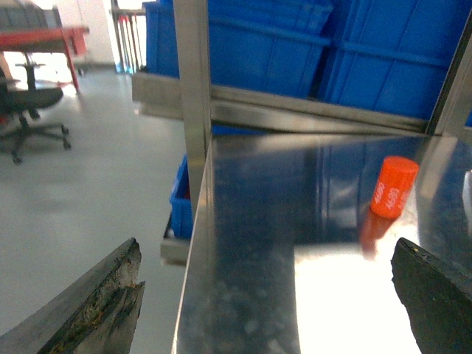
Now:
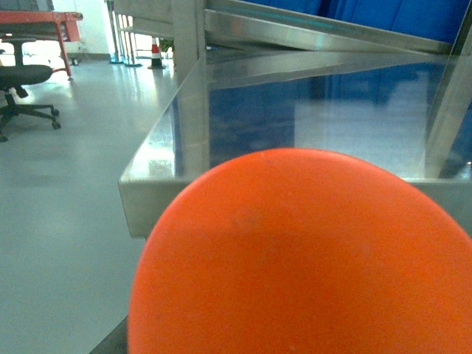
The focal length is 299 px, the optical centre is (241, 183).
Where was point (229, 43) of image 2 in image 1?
[232, 125]
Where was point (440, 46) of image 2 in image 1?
[417, 124]
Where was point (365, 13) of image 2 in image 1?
[351, 95]
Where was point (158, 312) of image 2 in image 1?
out of view
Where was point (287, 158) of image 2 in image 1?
moved
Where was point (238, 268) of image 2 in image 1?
out of view
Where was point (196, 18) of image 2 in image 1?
[203, 110]
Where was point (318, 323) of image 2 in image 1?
out of view
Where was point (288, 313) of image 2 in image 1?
out of view
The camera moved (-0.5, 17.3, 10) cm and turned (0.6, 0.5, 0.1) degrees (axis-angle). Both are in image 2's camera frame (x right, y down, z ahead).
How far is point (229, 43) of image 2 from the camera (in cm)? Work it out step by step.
In image 1: (232, 125)
Lens distortion: small
Corrected for the turn = (232, 125) rotated by (-0.6, -0.5, -0.1) degrees = (229, 128)
Shift in y = 128 - 43 = 85 px
Pixels from centre = 128 - 183 = -55 px
Depth = (focal length * move down - pixels from centre * move ahead) / shift = (299 * 17.3 - (-55) * 10) / 85 = (5172.7 - (-550)) / 85 = 5722.7 / 85 = 67.3 cm
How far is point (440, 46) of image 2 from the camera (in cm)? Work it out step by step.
In image 1: (417, 124)
Lens distortion: small
Corrected for the turn = (417, 124) rotated by (-0.6, -0.5, -0.1) degrees = (413, 127)
Shift in y = 127 - 46 = 81 px
Pixels from centre = 127 - 183 = -56 px
Depth = (focal length * move down - pixels from centre * move ahead) / shift = (299 * 17.3 - (-56) * 10) / 81 = (5172.7 - (-560)) / 81 = 5732.7 / 81 = 70.8 cm
